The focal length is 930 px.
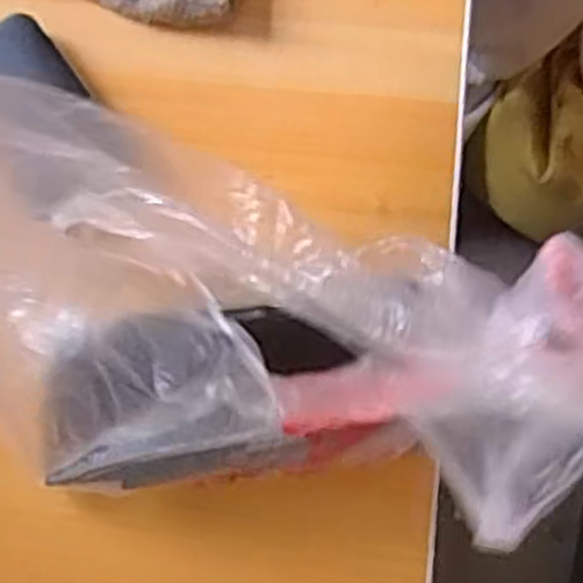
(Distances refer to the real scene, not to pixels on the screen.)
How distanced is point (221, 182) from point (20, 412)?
19.0 centimetres

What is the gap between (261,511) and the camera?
597 mm

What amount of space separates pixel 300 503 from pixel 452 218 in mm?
211

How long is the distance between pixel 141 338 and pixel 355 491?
18.6 centimetres

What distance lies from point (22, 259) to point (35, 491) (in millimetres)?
155

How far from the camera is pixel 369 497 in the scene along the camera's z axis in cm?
59.1

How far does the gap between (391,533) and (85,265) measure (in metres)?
0.25

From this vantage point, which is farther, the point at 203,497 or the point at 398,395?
the point at 203,497

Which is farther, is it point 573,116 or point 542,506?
point 573,116

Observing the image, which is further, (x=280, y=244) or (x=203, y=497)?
(x=203, y=497)

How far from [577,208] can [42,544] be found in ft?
2.16

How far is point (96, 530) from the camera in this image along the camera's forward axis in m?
0.59

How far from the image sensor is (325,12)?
652mm

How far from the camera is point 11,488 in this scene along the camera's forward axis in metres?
0.60

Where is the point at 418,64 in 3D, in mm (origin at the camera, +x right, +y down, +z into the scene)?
(89, -158, 642)

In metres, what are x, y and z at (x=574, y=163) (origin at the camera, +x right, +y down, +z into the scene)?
(0.279, -0.127, 0.912)

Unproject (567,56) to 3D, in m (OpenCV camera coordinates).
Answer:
(0.311, -0.265, 1.039)

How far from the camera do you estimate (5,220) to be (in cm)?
54.7

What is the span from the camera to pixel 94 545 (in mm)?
591

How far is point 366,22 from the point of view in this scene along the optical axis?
2.133 ft

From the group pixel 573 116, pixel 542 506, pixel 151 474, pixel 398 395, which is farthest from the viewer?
pixel 573 116

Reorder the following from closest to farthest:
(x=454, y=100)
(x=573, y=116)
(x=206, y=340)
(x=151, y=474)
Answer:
(x=206, y=340) → (x=151, y=474) → (x=454, y=100) → (x=573, y=116)

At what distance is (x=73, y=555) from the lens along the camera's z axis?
58.8cm
